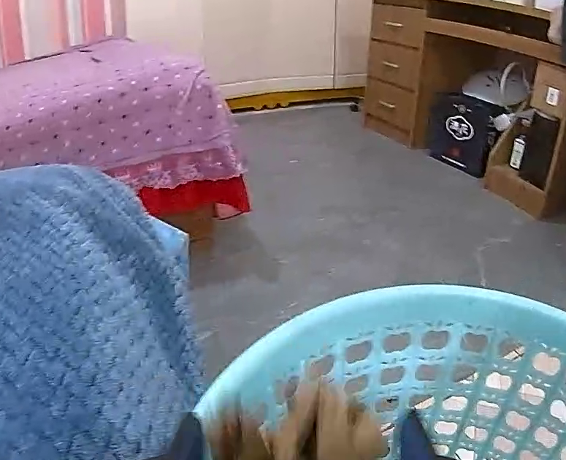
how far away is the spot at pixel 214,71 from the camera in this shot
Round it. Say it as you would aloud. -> eight feet
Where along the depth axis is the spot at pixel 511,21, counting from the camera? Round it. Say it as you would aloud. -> five feet
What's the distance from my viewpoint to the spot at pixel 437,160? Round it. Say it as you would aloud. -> six feet
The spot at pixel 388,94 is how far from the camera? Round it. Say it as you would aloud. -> seven feet
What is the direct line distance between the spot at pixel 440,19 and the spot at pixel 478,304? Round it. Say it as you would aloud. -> six feet
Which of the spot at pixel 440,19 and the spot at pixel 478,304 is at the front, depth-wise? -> the spot at pixel 478,304
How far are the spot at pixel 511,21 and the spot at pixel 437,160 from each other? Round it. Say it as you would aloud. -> two feet
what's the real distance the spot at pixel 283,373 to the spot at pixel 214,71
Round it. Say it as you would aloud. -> eight feet
